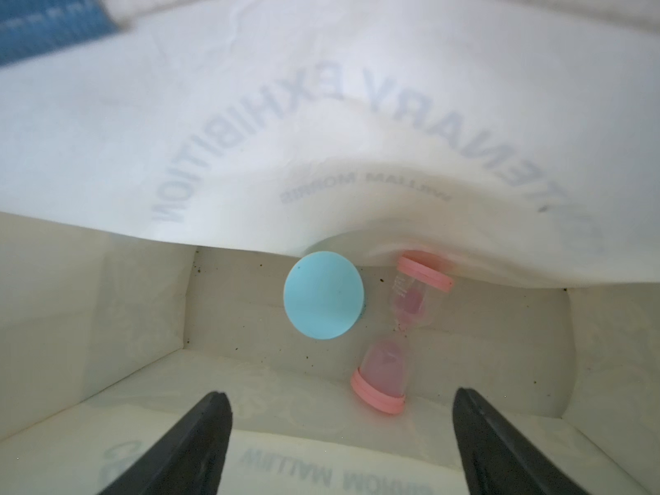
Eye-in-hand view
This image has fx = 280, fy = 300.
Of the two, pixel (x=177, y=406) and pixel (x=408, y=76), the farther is pixel (x=177, y=406).
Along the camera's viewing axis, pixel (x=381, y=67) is 7 cm out.
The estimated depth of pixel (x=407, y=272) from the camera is 20 cm.
